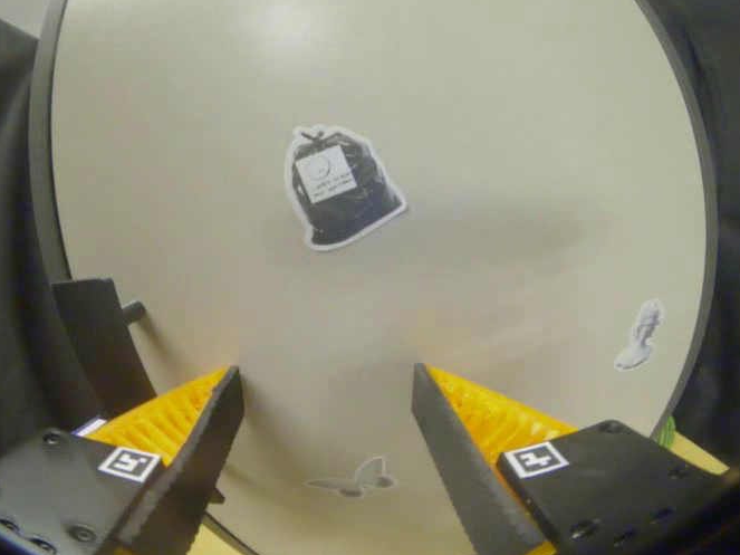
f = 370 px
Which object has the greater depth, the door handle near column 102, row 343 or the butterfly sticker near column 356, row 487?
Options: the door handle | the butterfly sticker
the butterfly sticker
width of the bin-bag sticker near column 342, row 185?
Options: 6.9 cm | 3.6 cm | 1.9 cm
3.6 cm
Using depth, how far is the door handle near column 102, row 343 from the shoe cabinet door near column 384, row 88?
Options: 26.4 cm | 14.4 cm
14.4 cm
